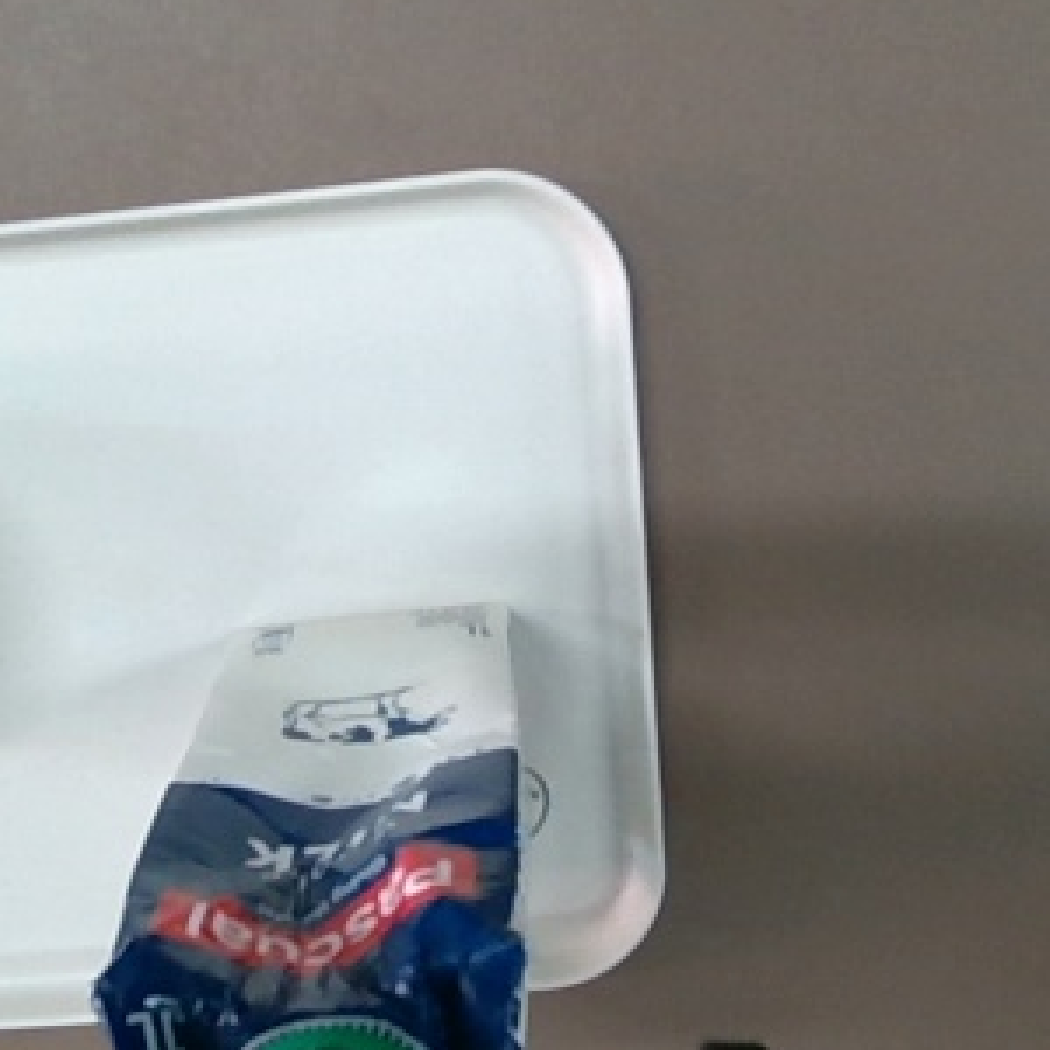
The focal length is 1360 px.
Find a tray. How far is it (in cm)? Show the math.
Location: (155, 435)
Edge pixels: (30, 224), (89, 988)
Span in pixels = sqrt((89 - 30)**2 + (988 - 224)**2) = 766 px
Physical span ~ 21.7 cm
Depth = focal length * physical span / span in pixels = 1360 * 21.7 / 766 = 38.5 cm
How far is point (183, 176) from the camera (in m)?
0.34
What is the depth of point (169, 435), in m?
0.36
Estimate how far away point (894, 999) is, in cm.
38.8
